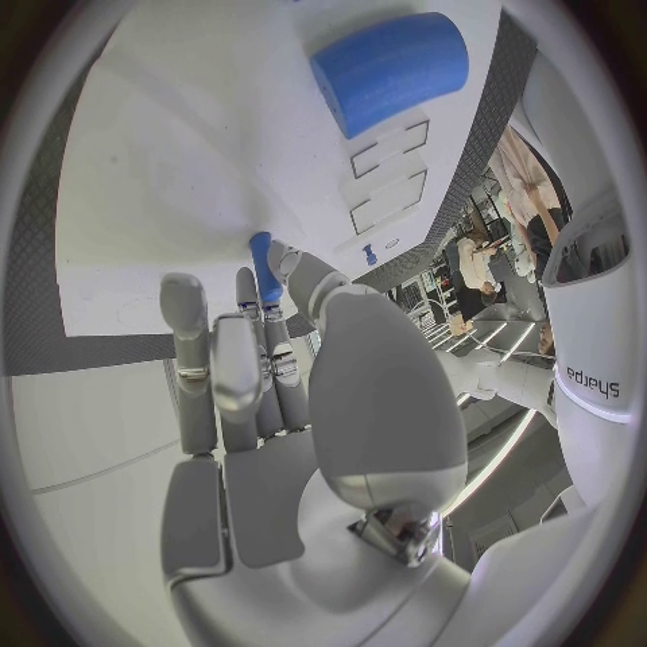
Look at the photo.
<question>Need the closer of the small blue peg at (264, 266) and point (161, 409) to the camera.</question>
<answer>small blue peg at (264, 266)</answer>
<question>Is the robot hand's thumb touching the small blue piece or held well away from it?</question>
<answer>Touching or nearly touching it</answer>
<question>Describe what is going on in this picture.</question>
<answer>A grey and white robotic hand reaches over a white tabletop, with a small blue piece at its fingertips. A larger blue object with a curved surface and some outlined shapes are also on the table. Off to the right there are people and bright strip lights in what looks like an indoor workspace.</answer>
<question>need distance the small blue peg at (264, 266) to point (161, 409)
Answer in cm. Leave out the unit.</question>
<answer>105.4</answer>
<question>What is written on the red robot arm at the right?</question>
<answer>The arm at the right is white rather than red, and the word on it reads "sharpa".</answer>
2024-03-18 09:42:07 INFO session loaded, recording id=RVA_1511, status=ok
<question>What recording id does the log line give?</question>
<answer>RVA_1511</answer>
